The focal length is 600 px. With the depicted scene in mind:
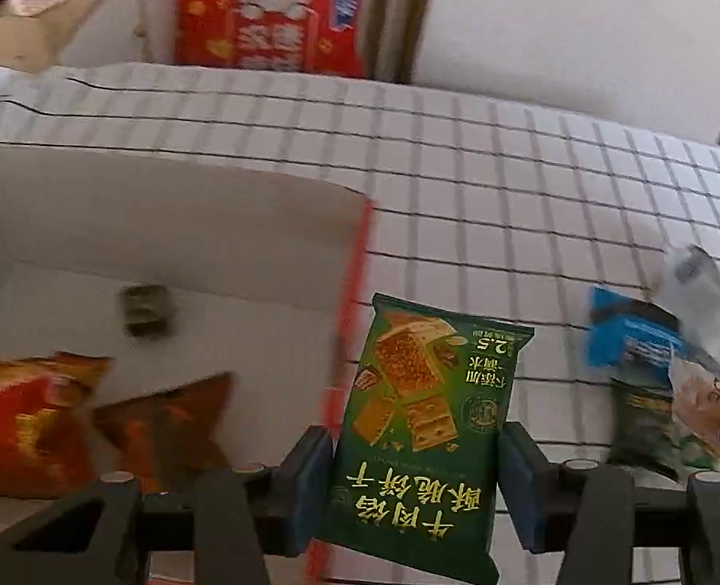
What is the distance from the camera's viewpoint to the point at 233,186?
32.8cm

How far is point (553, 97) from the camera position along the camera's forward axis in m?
1.219

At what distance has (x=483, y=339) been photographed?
0.165 meters

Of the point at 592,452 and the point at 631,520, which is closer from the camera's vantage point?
the point at 631,520

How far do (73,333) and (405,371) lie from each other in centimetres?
28.8

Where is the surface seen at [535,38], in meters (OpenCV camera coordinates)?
(0.352, -0.525, 1.115)

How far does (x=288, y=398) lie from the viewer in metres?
0.351

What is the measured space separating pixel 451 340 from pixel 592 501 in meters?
0.084

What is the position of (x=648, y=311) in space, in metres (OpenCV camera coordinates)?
(0.193, 0.012, 0.369)

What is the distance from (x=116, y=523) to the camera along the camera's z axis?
80 mm

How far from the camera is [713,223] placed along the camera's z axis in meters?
0.496

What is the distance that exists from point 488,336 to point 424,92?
0.458m

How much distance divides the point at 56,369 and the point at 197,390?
0.263 ft

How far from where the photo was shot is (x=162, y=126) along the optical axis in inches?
19.99

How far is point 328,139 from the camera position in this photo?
51.0cm

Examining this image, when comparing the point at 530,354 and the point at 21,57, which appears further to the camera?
the point at 21,57

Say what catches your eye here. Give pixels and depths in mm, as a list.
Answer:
- blue packet (628, 327): 360 mm
- checked worktop (501, 164): 511 mm
- green cracker packet (429, 419): 150 mm
- dark green packet (640, 427): 325 mm
- red box (354, 276): 284 mm
- white wrapper (692, 276): 412 mm

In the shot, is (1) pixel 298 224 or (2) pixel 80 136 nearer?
(1) pixel 298 224
